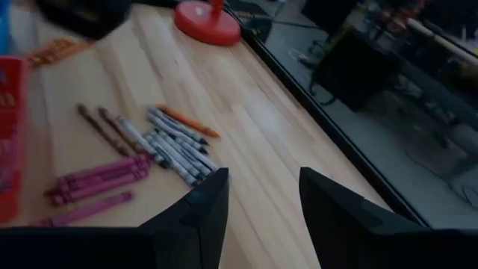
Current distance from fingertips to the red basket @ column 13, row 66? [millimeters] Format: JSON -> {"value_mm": 266}
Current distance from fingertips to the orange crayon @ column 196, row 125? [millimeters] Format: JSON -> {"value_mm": 230}
